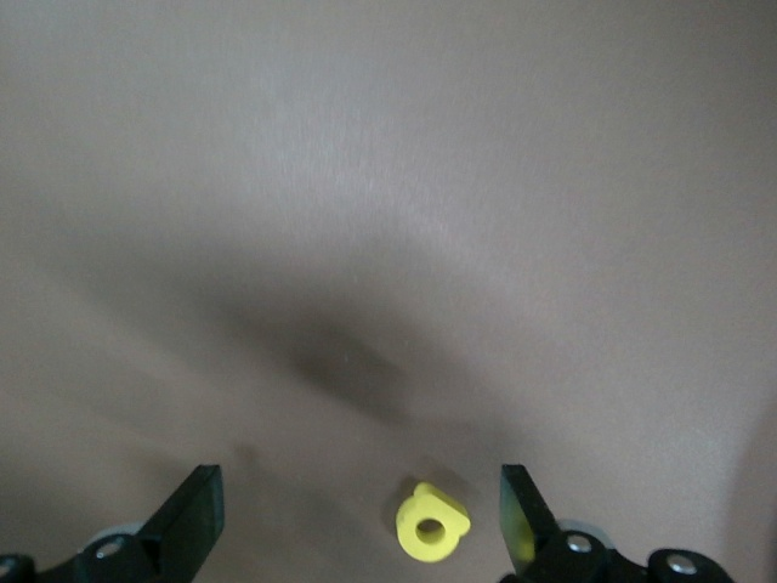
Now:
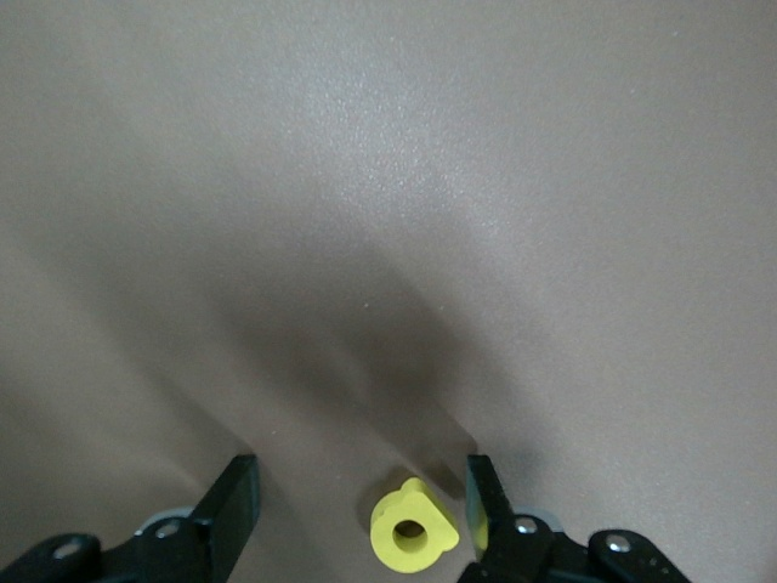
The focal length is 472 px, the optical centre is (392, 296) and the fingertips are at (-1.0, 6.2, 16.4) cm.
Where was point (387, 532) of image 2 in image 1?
[411, 532]
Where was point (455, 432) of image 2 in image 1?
[457, 434]
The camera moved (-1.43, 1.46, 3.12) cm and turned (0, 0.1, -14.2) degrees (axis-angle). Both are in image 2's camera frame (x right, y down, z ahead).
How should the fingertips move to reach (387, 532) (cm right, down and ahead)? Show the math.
In image 1: (411, 532)
Lens distortion: small
With the camera's turn undone = (411, 532) rotated by (0, -0.1, 14.2) degrees = (352, 529)
Shift in x = 352 − 387 = -35 px
Pixels from centre = 352 − 392 = -40 px
Depth = (focal length × move right − pixels from centre × move ahead) / shift = (472 × (-1.43) − (-40) × 3.12) / (-35) = (-674.96 − (-124.8)) / (-35) = -550.16 / (-35) = 15.7 cm
Right of the camera = (x − centre x) × depth / focal length = (387 − 392) × 15.7 / 472 = -0.2 cm
Down from the camera = (y − centre y) × depth / focal length = (532 − 296) × 15.7 / 472 = 7.8 cm
Offset = (right, down, depth) − fingertips = (-0.2, 7.8, 15.7) − (-1.0, 6.2, 16.4) = (0.8, 1.6, -0.7) cm
Would closing now pinch that exact spot? maybe
